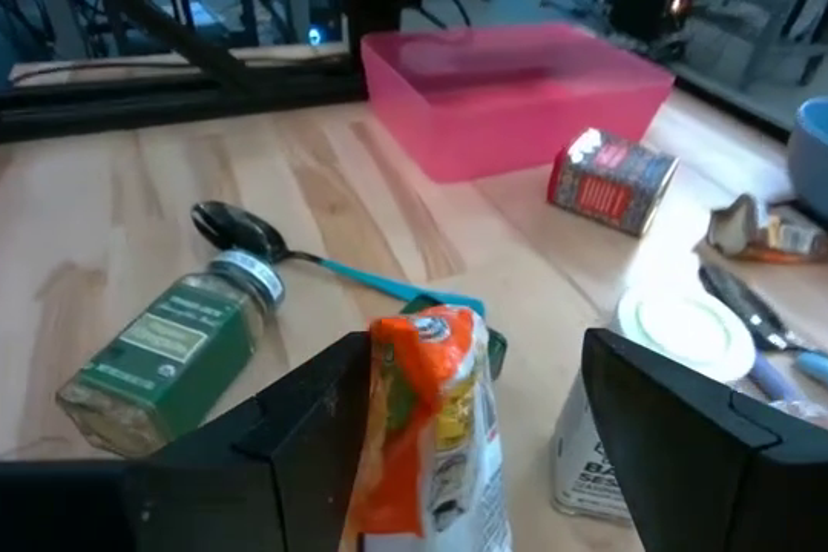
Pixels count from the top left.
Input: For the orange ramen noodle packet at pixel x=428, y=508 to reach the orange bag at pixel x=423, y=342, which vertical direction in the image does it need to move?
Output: up
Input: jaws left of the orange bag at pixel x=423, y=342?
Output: no
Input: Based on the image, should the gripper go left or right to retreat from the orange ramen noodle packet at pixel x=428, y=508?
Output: right
